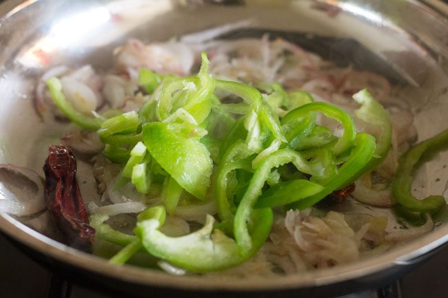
Question: Hey, how wide's the dried red chili seen at (x=67, y=197)?
Answer: ~1.6 cm

Question: Hey, how wide's the translucent onion slice seen at (x=117, y=208)?
Answer: ~0.5 cm

Question: Hey, how wide's the sliced onion seen at (x=214, y=32)?
Answer: ~0.6 cm

Question: What length does the sliced onion seen at (x=214, y=32) have?
Answer: ~4.8 cm

